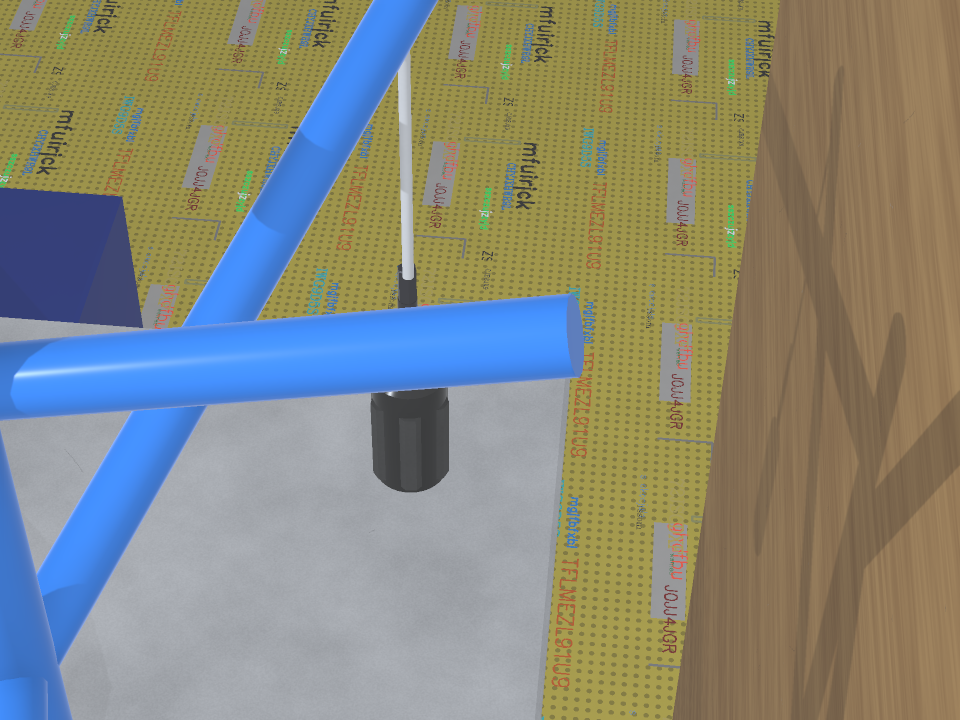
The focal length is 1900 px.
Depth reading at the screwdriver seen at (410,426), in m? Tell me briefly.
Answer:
The screwdriver seen at (410,426) sits 0.47 m from the camera.
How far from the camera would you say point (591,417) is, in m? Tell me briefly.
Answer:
The depth of point (591,417) is 2.04 m.
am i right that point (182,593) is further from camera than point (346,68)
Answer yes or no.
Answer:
yes
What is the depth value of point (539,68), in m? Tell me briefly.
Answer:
The camera depth at point (539,68) is 2.48 m.
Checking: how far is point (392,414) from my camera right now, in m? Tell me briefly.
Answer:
Judging by eye, point (392,414) is 0.47 m from the camera.
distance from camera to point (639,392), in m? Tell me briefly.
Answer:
Along the camera's viewing axis, point (639,392) is 2.07 m out.
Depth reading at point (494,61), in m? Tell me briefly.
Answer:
Point (494,61) lies at roughly 2.48 m from the camera.
